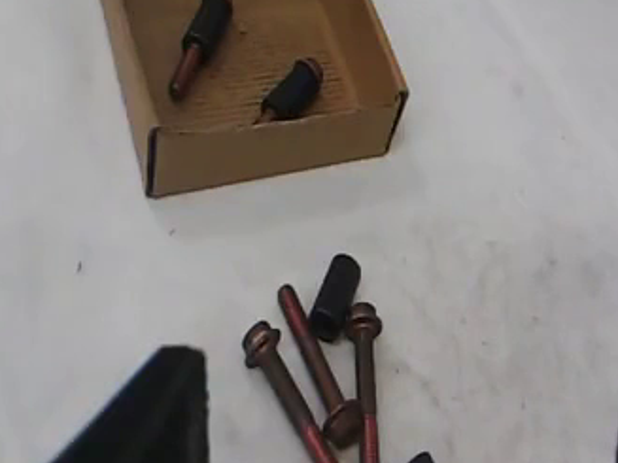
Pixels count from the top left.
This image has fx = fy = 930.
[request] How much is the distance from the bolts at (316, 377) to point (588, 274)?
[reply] Approx. 15.7cm.
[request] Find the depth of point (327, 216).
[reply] Approx. 45.4cm.
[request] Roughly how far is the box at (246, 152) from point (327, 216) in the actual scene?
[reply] Approx. 5.1cm.
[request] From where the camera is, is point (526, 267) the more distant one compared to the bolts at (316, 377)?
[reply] Yes.
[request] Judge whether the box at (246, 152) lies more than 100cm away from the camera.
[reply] No.
